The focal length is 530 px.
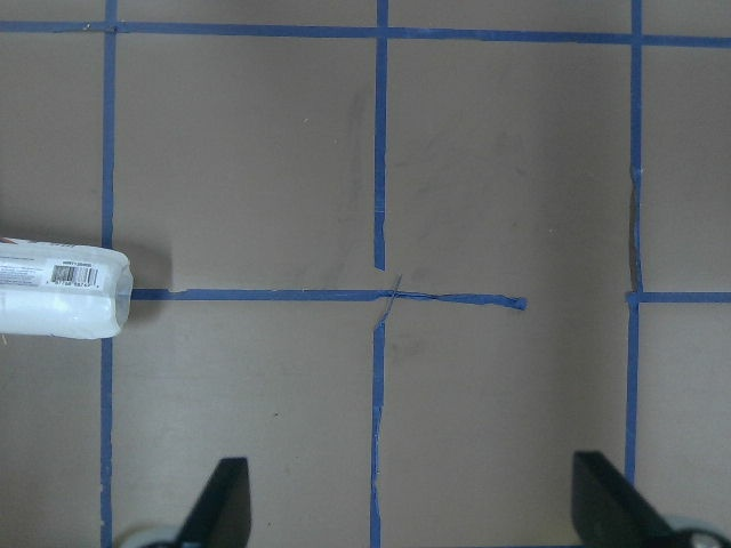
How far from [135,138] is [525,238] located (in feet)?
1.191

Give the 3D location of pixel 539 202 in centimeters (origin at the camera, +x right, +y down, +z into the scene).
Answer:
(15.8, -6.7, 48.7)

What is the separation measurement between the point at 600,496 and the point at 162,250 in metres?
0.428

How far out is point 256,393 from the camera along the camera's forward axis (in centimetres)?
47.9

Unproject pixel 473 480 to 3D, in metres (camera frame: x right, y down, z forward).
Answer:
(0.098, 0.188, 0.487)

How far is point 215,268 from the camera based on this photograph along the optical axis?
0.476 metres

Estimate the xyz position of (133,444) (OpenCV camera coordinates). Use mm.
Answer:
(-210, 152, 476)

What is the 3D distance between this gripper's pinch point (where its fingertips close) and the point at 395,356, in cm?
32.4

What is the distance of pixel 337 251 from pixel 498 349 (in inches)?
6.79

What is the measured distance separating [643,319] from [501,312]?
133 mm

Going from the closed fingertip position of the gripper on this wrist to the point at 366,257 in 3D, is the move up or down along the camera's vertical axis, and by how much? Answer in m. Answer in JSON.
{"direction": "up", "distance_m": 0.075}

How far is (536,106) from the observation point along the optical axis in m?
0.485

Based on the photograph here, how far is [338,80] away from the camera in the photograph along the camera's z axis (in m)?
0.478

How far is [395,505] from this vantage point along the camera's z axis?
48.5cm

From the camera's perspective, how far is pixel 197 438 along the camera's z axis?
0.478 m

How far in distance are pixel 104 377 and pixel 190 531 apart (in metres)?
0.416

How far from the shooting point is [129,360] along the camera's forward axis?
0.475 m

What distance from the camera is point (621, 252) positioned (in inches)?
19.30

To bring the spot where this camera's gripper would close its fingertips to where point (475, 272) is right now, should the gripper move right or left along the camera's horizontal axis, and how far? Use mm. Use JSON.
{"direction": "right", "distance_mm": 87}

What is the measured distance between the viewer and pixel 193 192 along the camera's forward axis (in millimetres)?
475

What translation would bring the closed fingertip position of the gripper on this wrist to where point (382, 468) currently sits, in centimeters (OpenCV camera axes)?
(0.1, 11.8, 32.4)

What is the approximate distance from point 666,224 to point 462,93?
22.5cm
